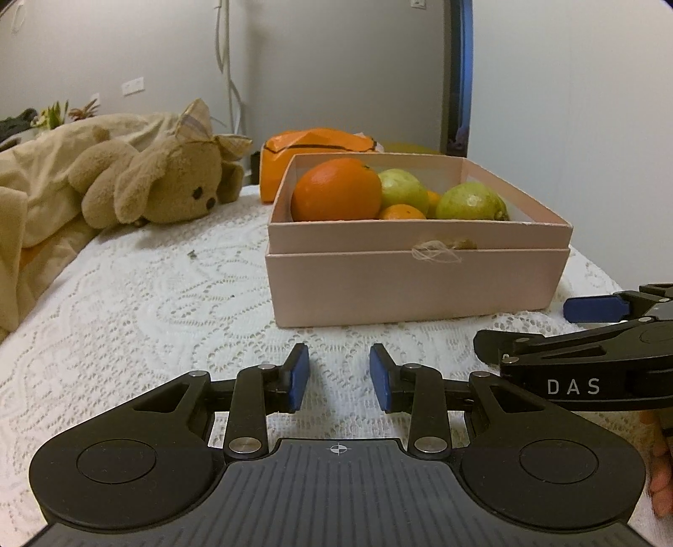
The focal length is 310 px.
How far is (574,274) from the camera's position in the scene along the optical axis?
0.770 feet

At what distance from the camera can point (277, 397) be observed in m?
0.097

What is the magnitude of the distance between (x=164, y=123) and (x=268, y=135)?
1206mm

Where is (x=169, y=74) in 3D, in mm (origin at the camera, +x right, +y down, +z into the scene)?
(-1009, -1219, 1397)

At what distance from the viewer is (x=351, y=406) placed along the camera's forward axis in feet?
0.465

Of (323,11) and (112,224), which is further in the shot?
(323,11)

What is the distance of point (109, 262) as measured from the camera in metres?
0.265

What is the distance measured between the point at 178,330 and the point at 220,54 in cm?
164.6

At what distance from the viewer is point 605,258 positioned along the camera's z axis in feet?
1.379

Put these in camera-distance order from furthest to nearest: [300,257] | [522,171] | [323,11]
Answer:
[323,11]
[522,171]
[300,257]

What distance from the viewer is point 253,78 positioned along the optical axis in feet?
4.958

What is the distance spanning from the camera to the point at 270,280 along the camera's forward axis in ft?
0.558

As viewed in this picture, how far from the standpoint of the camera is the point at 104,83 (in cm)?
131.0

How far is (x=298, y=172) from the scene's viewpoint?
32.4cm

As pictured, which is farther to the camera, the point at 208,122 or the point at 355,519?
the point at 208,122

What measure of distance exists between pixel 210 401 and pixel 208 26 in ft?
6.712

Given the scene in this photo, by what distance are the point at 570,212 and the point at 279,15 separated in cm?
178.0

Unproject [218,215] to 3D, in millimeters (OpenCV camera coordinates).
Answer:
(-141, -74, 351)

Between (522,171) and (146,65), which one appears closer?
(522,171)

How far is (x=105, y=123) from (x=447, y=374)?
0.646 metres

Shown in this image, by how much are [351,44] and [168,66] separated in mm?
1097

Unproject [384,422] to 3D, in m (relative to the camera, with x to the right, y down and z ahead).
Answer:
(0.022, 0.067, 0.133)

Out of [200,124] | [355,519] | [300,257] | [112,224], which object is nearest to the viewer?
[355,519]
